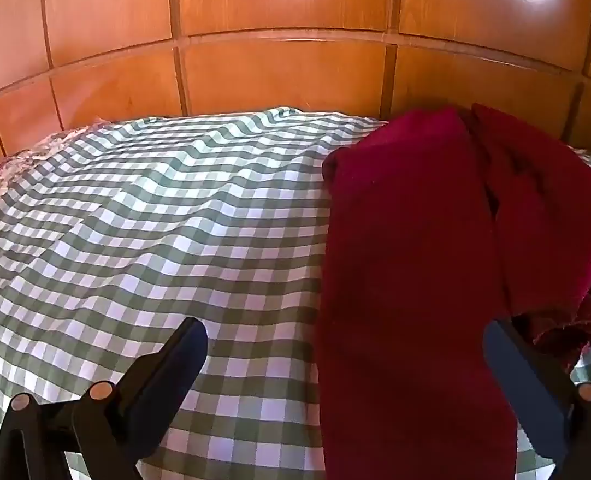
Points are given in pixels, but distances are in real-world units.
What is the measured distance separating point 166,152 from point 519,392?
47.7 cm

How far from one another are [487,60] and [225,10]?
47.8cm

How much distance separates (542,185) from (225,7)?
1.879 ft

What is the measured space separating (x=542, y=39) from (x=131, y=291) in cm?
70.3

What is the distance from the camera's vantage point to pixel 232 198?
1.140 ft

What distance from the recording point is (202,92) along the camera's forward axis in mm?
618

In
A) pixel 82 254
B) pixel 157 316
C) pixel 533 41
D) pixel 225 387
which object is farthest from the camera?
pixel 533 41

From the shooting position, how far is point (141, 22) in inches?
20.57

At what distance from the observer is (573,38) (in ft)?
1.196

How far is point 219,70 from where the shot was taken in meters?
0.582

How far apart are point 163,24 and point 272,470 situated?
703 mm

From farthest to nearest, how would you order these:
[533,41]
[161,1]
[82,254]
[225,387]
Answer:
[161,1] > [533,41] > [82,254] > [225,387]

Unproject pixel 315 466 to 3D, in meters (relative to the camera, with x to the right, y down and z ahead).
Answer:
(0.007, 0.128, 0.158)

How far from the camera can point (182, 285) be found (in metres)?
0.266

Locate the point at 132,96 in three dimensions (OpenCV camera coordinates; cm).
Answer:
(-37.5, -31.0, 64.1)

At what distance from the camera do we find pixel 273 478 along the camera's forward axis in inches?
6.06

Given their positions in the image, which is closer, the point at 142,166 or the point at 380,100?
the point at 142,166

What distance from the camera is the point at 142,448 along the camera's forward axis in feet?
0.214

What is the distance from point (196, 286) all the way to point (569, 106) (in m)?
0.699

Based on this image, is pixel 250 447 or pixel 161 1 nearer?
pixel 250 447

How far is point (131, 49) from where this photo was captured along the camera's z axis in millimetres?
567

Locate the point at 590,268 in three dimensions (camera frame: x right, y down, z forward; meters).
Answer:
(0.174, 0.019, 0.143)

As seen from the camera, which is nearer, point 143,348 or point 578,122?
point 143,348
